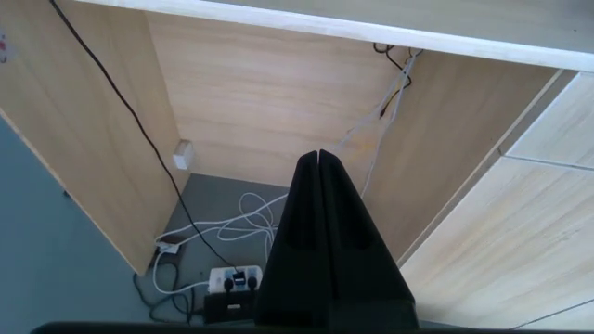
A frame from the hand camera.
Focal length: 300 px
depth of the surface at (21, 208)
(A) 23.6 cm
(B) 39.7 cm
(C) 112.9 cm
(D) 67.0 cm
C
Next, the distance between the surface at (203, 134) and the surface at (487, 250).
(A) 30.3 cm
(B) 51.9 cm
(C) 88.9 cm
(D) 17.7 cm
C
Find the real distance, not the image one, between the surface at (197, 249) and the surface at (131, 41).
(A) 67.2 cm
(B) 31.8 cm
A
